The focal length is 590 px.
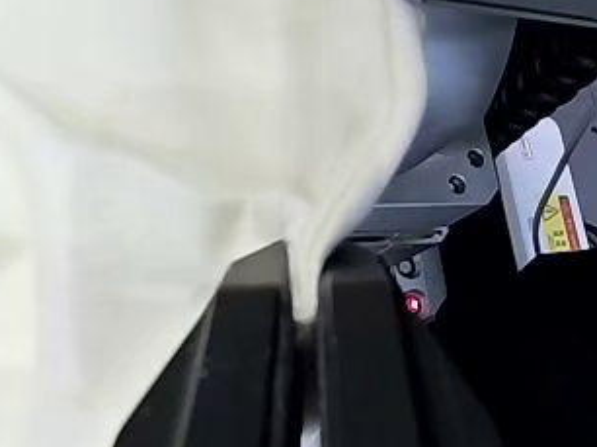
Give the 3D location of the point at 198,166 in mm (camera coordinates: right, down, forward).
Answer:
(-18, -10, 112)

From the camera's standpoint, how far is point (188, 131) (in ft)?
0.376

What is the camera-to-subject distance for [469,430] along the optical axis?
0.190ft

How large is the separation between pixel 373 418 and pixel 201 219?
5.8cm

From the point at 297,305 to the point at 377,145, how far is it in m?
0.030

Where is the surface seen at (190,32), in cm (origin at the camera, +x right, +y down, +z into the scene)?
(-2.1, -3.8, 12.1)

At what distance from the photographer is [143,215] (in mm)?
110

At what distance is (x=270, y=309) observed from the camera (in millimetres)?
72

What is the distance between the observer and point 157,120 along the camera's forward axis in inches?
4.57

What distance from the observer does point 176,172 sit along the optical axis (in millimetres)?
112

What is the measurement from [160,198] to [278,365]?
0.178ft

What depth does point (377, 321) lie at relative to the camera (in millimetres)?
69

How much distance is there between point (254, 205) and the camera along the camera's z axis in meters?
0.105

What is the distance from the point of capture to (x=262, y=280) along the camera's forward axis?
0.077 m

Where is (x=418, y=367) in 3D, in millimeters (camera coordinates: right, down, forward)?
(13, 16, 63)

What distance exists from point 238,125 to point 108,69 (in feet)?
0.092
